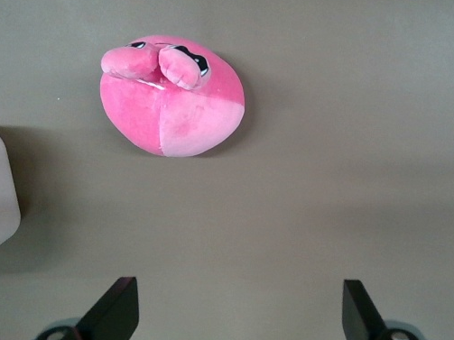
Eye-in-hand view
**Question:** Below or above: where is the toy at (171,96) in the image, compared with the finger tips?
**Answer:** Above.

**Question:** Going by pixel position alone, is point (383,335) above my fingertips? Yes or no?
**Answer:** No.

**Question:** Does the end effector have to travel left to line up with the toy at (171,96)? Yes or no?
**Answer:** Yes.

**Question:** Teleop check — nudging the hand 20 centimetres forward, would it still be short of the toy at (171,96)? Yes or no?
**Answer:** Yes.

